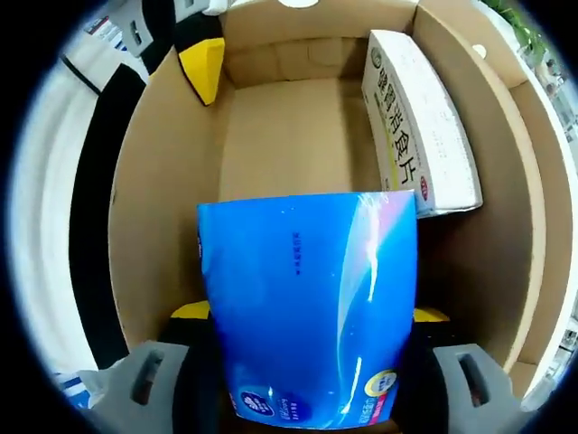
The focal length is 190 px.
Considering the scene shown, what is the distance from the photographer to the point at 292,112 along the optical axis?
0.130 meters

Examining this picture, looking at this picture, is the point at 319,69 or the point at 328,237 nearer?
the point at 328,237

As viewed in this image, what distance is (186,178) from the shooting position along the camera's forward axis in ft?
0.313

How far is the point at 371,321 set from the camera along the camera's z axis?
0.060 metres

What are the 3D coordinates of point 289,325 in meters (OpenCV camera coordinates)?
(-0.005, 0.039, 0.063)

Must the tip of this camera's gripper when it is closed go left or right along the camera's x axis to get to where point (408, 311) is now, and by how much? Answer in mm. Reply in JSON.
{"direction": "right", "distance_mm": 31}

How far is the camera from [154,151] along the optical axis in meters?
0.067

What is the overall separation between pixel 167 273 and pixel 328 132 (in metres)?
0.135

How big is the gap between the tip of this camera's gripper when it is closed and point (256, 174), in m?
0.099

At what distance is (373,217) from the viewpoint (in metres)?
0.064

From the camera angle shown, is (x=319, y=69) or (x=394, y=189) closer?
(x=394, y=189)

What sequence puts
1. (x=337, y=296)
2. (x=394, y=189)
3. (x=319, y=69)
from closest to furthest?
(x=337, y=296), (x=394, y=189), (x=319, y=69)

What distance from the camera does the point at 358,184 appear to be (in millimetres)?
120

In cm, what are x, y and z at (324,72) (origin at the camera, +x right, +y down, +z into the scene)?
(1.8, -12.2, 12.1)

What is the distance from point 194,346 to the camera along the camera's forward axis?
5.5cm

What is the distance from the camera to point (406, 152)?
71 millimetres

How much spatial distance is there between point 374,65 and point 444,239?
4.24 inches

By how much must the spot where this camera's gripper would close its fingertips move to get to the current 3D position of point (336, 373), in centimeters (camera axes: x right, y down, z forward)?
(0.2, 0.6, -7.0)

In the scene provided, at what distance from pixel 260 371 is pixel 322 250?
0.194ft

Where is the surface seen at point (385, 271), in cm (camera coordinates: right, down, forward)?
(2.9, 1.8, 6.2)

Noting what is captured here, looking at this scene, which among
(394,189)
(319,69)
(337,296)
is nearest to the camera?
(337,296)

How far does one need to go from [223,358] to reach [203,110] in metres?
0.145

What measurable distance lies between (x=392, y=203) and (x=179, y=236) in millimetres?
106

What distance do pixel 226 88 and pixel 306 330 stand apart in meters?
0.174

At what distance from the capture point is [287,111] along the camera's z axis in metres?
0.130

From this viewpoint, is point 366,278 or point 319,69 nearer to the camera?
point 366,278
